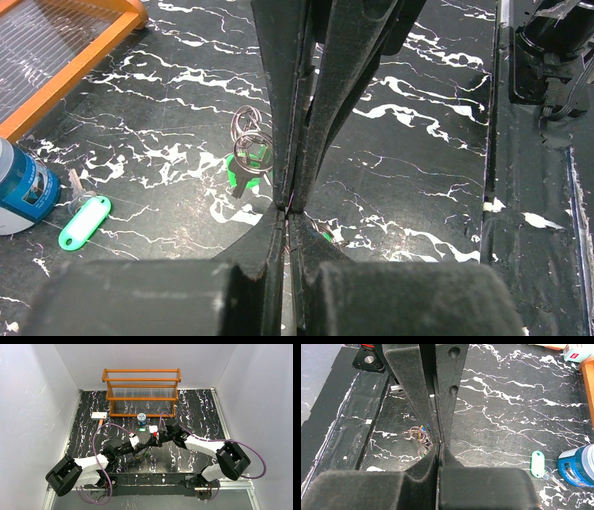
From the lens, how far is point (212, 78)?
333mm

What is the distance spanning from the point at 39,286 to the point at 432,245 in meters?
0.302

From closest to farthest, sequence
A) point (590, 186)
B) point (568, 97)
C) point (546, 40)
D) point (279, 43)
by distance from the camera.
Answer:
point (279, 43) < point (590, 186) < point (568, 97) < point (546, 40)

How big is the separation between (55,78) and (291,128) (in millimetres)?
322

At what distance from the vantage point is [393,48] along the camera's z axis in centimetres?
13.4

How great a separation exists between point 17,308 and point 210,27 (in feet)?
1.111

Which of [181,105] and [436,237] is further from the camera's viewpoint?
[181,105]

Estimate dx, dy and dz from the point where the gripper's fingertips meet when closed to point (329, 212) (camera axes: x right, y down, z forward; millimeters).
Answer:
(34, 17, 102)

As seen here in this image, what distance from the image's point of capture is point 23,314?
0.216m

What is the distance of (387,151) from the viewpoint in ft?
0.921

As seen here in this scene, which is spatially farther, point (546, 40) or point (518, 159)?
point (546, 40)

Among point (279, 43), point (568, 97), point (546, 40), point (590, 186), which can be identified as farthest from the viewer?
point (546, 40)

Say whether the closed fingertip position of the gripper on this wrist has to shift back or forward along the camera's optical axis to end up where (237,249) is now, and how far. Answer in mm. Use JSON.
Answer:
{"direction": "back", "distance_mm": 64}

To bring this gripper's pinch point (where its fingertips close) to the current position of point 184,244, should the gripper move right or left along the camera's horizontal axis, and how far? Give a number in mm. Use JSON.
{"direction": "left", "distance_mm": 83}

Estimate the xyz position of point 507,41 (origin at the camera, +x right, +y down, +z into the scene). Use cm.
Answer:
(25.7, -15.4, 35.5)

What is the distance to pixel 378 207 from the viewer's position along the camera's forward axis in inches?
9.96

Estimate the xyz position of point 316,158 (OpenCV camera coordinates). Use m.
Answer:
(0.009, -0.005, 0.108)

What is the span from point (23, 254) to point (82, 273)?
0.939 ft

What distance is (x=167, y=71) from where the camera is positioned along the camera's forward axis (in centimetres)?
34.0

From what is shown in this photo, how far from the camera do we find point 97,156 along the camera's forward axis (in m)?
0.284

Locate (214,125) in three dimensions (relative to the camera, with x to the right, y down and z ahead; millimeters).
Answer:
(-76, -45, 300)

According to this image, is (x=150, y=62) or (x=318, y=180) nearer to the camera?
(x=318, y=180)

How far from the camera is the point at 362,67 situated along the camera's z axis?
9.2cm

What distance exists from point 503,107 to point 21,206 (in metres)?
0.443

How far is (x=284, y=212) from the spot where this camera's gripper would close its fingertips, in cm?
2.7

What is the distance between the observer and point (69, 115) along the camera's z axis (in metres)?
0.311

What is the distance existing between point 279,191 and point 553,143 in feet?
0.995
